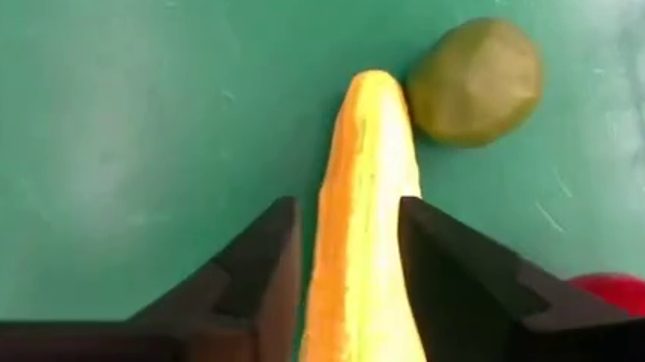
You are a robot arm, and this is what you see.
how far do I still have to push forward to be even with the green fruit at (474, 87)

6.9 cm

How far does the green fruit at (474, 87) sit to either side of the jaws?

4.4 cm right

